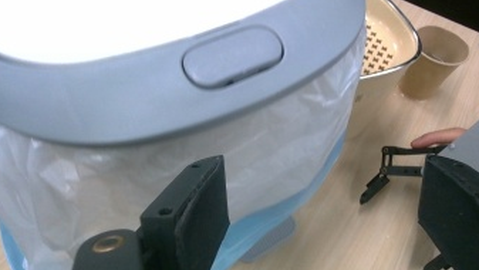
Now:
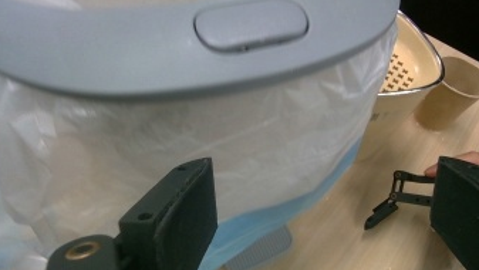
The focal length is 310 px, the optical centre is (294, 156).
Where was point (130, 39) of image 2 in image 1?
[128, 88]
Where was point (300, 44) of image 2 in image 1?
[278, 69]
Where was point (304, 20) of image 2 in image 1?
[279, 46]
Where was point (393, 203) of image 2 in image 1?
[384, 177]
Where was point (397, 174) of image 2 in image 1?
[385, 149]
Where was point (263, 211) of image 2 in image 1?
[264, 209]
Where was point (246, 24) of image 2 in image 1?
[227, 57]
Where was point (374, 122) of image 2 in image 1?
[359, 103]
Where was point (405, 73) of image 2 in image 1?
[384, 50]
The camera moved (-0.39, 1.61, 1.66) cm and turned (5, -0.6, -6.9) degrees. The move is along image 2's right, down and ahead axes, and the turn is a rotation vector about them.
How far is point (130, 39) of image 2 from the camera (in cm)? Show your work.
Same point in image 1: (128, 88)
Lens distortion: small
Corrected for the turn = (128, 88) rotated by (-5, 0.6, 6.9) degrees = (143, 97)
Disparity in y = 97 - 39 = 58 px
Pixels from centre = 97 - 156 = -59 px
Depth = (focal length * move down - pixels from centre * move ahead) / disparity = (310 * 1.61 - (-59) * 1.66) / 58 = (499.1 - (-97.94)) / 58 = 597.04 / 58 = 10.3 cm
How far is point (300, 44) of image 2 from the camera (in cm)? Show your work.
Same point in image 1: (278, 69)
Lens distortion: small
Corrected for the turn = (278, 69) rotated by (-5, 0.6, 6.9) degrees = (290, 96)
Disparity in y = 96 - 44 = 52 px
Pixels from centre = 96 - 156 = -60 px
Depth = (focal length * move down - pixels from centre * move ahead) / disparity = (310 * 1.61 - (-60) * 1.66) / 52 = (499.1 - (-99.6)) / 52 = 598.7 / 52 = 11.5 cm
